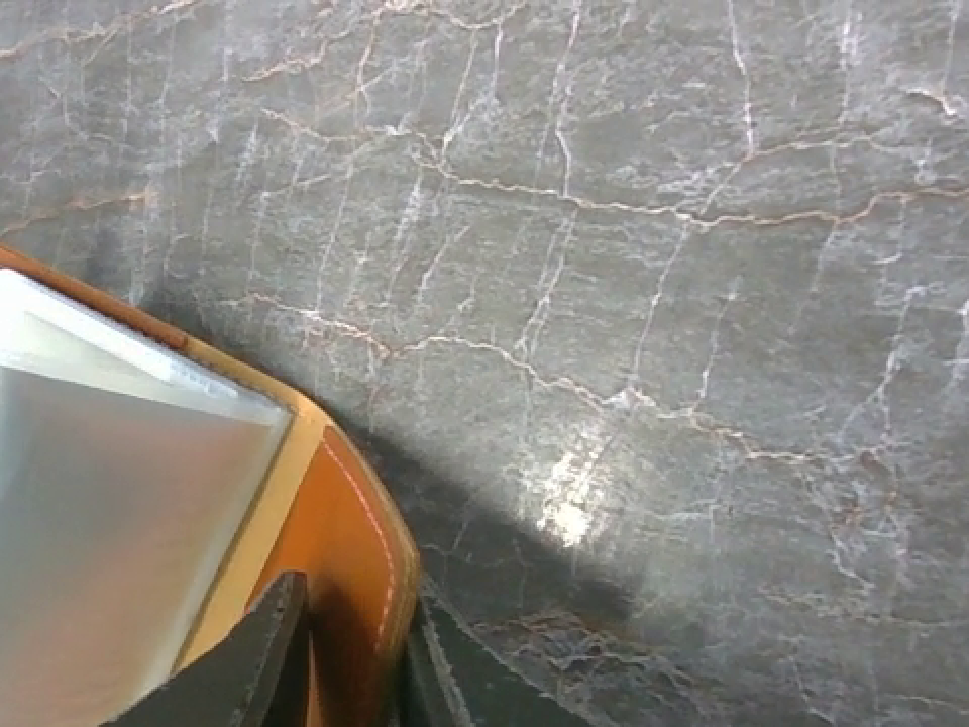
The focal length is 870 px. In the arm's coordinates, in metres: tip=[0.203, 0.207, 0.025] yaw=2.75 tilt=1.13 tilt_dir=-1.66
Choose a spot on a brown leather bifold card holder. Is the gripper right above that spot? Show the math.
Brown leather bifold card holder: at (324, 526)
Going straight down, the gripper lands at: (400, 591)
Error right in the picture ≈ -0.003 m
Error up in the picture ≈ 0.011 m
Picture right, in the arm's axes = (cos(yaw), sin(yaw)) = (cos(2.75), sin(2.75)) = (-0.924, 0.382)
Picture up, in the arm's axes = (-sin(yaw), cos(yaw)) = (-0.382, -0.924)
Move = error right × picture right + error up × picture up = -0.003 × (-0.924, 0.382) + 0.011 × (-0.382, -0.924) = (-0.001, -0.011) m
Goal = tip + move = (0.203, 0.207) + (-0.001, -0.011) = (0.202, 0.196) m
Distance to move = √((-0.001)² + (-0.011)²) = 0.011 m
Lined up (within 0.02 m)? 0.011 < 0.02, so yes
